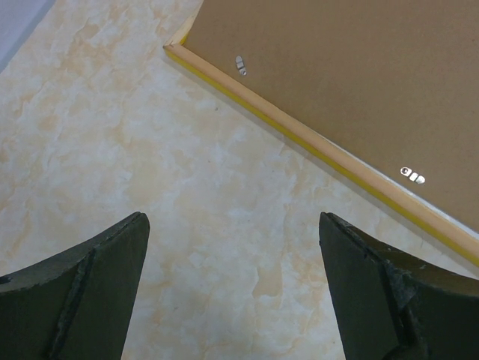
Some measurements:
Please say if the brown board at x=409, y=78 is on the left or right of the tool.
It's right for the brown board.

Robot self-check: advance 3.7 inches in gripper direction; still short of the brown board? Yes or no?
yes

